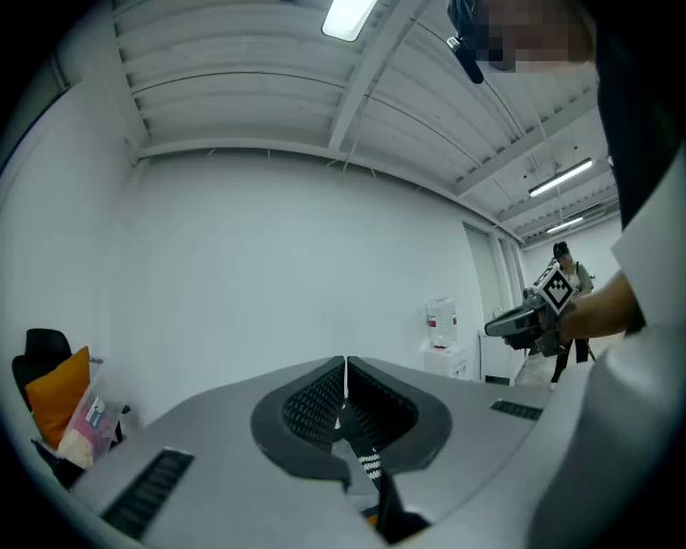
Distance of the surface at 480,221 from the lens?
2.7 m.

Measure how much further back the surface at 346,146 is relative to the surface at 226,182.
0.3 m.

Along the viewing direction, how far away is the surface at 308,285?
1.1 m.

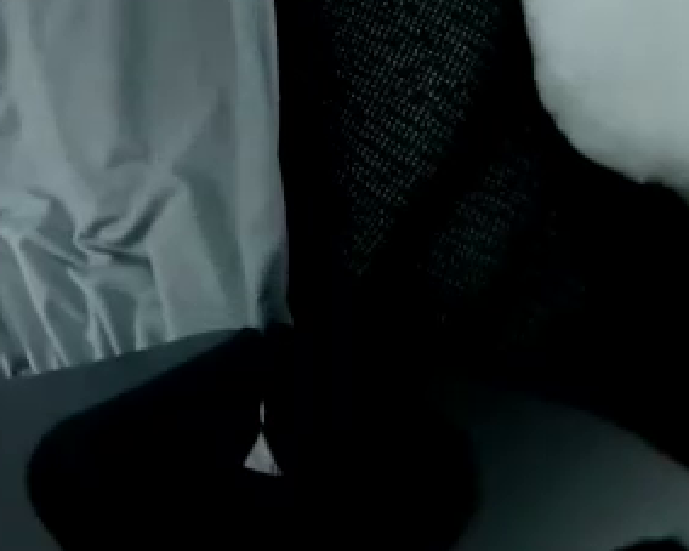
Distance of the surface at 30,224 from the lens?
0.1 m.

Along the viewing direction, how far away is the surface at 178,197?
0.1 m.

